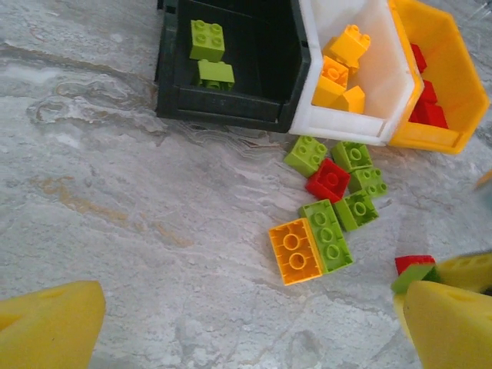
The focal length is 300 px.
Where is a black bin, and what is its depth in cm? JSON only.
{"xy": [223, 108], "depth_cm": 25.4}
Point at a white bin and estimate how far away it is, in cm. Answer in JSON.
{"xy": [342, 127], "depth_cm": 30.0}
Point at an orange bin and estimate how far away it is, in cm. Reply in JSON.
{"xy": [450, 69], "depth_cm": 38.0}
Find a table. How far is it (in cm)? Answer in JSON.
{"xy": [115, 215], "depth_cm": 22.8}
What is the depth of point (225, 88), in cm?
27.8
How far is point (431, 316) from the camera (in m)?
0.08
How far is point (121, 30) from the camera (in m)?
0.29
